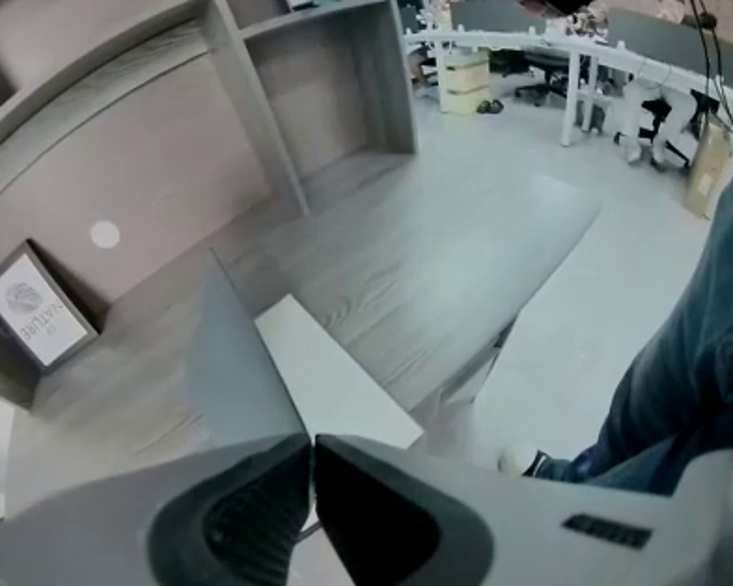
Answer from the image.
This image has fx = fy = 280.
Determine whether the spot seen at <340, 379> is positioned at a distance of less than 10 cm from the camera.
Nope
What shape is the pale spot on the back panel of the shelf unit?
Round
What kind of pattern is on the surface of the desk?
A greyish wood grain
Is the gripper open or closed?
The gripper looks closed, with its two dark fingertips meeting.
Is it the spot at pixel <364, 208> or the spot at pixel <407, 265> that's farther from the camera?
The spot at pixel <364, 208>
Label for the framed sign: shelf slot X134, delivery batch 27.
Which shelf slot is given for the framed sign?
The framed sign should go in shelf slot X134.
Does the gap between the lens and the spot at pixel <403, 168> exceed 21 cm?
Yep
